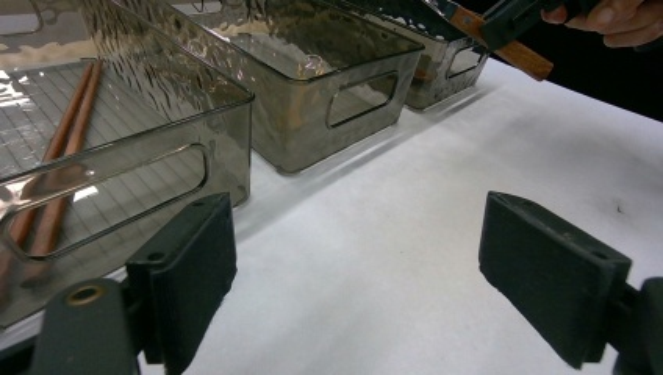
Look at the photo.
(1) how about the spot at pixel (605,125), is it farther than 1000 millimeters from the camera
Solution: Nope
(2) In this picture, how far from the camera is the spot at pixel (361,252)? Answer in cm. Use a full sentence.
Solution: The z-distance from the camera to the spot at pixel (361,252) is 21.1 centimeters.
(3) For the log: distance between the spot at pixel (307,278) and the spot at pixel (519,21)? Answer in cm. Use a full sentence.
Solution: The direct distance between the spot at pixel (307,278) and the spot at pixel (519,21) works out to 23.9 centimeters.
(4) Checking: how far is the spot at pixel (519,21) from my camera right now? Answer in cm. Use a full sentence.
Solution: The spot at pixel (519,21) lies at roughly 24.9 centimeters from the camera.
